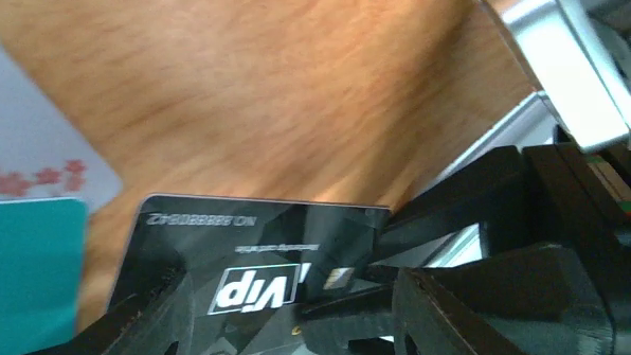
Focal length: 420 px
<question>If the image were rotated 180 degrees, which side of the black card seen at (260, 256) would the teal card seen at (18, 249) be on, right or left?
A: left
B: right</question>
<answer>B</answer>
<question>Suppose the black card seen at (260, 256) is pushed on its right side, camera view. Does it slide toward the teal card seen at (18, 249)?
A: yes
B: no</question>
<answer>A</answer>
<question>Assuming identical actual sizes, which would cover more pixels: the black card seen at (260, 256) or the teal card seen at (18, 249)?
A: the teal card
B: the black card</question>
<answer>A</answer>
